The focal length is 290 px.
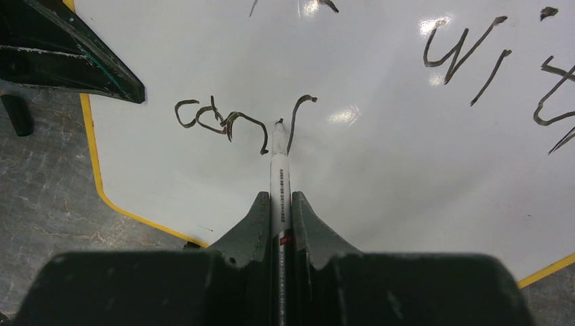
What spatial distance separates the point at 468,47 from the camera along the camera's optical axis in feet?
0.429

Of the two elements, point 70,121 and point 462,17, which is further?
point 70,121

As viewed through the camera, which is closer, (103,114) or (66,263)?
(66,263)

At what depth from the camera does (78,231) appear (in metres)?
0.292

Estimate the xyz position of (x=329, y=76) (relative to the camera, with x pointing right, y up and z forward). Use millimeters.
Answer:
(23, 46, 153)

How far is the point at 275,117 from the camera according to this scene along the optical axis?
0.578 ft

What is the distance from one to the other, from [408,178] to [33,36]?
23.4 cm

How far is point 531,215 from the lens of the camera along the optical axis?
17.8 cm

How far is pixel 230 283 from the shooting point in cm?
3.5

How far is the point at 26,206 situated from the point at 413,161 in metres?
0.356

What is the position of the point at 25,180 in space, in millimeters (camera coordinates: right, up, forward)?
(-260, -16, 289)

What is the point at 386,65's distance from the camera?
0.471 feet

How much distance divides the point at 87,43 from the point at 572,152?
0.883ft

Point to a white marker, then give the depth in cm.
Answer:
[279, 170], 14.7 cm

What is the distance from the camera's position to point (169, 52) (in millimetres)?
166

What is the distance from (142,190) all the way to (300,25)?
19.3 cm

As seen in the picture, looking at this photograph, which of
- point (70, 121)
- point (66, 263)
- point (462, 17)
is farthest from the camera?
point (70, 121)

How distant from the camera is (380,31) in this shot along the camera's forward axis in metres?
0.135
